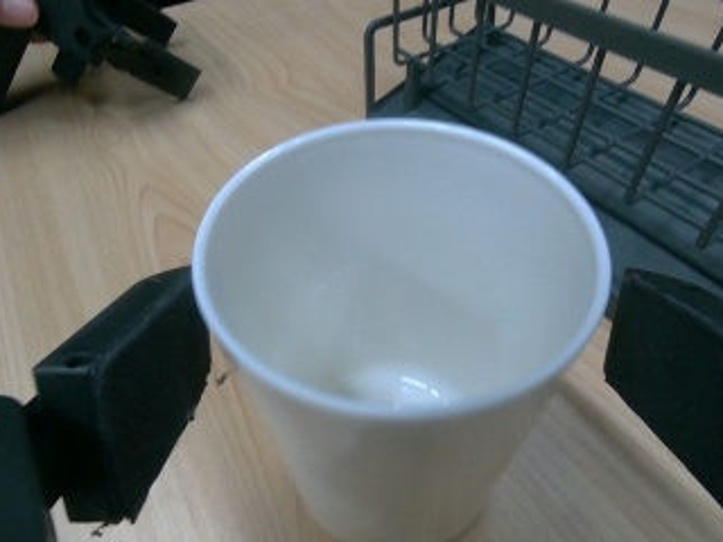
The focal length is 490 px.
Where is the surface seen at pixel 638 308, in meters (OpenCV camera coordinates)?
(0.048, 0.006, 0.085)

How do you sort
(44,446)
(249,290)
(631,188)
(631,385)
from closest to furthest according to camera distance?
(44,446) → (631,385) → (249,290) → (631,188)

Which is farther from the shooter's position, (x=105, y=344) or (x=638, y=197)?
(x=638, y=197)

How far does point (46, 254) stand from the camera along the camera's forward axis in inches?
9.21

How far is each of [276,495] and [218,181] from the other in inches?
6.77

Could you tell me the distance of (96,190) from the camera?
0.871 feet

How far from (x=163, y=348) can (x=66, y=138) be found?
29.0 cm

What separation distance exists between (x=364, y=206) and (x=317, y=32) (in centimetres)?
32.1

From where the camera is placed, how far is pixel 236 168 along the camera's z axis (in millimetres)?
275

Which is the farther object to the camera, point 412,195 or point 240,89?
point 240,89

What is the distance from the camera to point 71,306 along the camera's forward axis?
21.2 centimetres

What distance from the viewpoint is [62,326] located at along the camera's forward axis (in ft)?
0.672

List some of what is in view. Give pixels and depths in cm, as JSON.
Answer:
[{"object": "cup", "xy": [401, 328], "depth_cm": 15.7}]

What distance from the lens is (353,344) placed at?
0.522 ft

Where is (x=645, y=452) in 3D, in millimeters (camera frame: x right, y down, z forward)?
(94, 60, 162)

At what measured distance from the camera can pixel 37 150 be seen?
29.5 cm

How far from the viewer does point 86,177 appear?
0.274 m

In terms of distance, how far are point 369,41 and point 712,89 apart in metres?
0.164
